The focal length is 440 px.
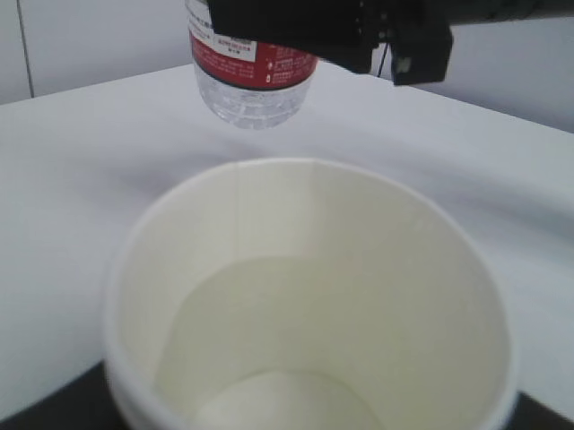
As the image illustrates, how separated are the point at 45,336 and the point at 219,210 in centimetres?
11.6

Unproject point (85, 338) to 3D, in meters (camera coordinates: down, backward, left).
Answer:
(0.054, -0.175, 0.079)

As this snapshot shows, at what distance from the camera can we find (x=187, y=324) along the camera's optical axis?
106 millimetres

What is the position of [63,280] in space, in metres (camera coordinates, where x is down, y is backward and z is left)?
(0.036, -0.201, 0.101)

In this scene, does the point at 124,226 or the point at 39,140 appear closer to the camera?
the point at 124,226

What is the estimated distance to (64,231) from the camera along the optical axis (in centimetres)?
23.1

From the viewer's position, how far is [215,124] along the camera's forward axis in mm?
393

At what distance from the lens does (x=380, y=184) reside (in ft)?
0.340

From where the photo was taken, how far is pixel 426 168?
0.378 m

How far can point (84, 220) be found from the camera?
9.51 inches

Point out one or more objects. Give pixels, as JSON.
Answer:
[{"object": "cup", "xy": [309, 296]}]

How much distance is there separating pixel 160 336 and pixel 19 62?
0.377 meters

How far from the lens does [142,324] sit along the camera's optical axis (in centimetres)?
8.3

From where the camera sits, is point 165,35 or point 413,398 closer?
point 413,398

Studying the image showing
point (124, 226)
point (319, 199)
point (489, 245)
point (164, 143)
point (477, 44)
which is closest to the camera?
point (319, 199)

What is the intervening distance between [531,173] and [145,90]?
374 millimetres

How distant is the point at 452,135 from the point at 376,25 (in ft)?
1.035

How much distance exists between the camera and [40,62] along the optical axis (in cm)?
39.4
